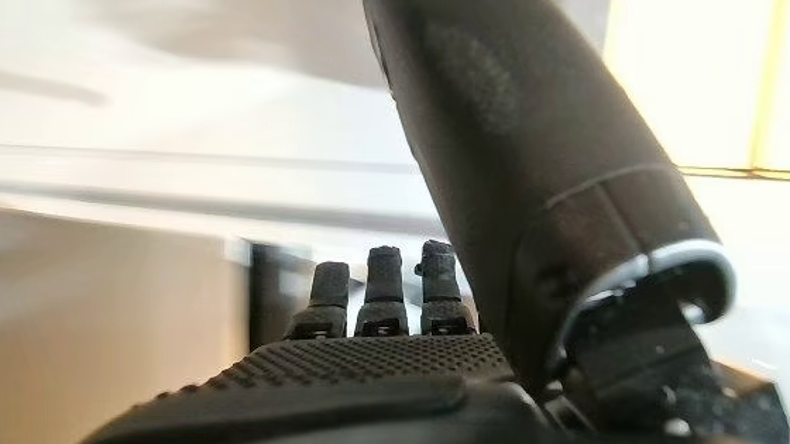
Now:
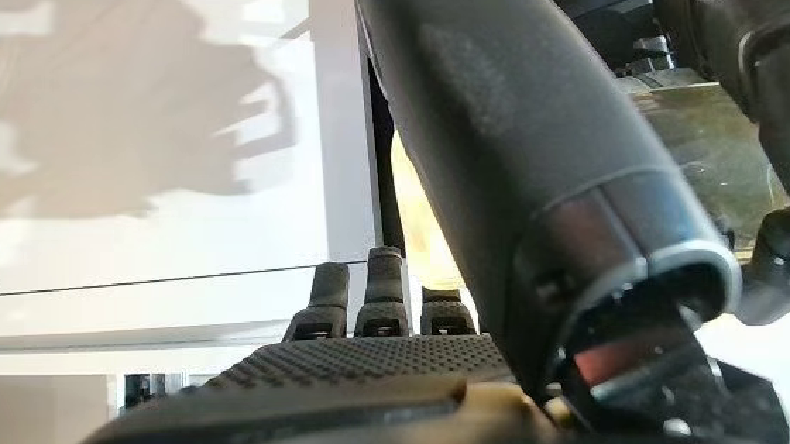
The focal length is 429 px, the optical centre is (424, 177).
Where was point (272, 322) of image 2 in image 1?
[401, 232]
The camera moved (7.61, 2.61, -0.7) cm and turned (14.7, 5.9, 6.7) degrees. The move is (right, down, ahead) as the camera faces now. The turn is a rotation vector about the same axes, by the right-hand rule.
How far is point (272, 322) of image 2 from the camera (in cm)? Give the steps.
In image 1: (401, 232)
Lens distortion: small
Without the rotation = (401, 232) rotated by (-14.7, -5.9, -6.7) degrees = (367, 357)
Parallax in x = 367 - 272 = 95 px
Pixels from centre = 367 - 424 = -57 px
Depth = (focal length · move right - pixels from centre · move ahead) / parallax = (429 · 7.61 - (-57) · (-0.7)) / 95 = (3264.69 - 39.9) / 95 = 3224.79 / 95 = 33.9 cm
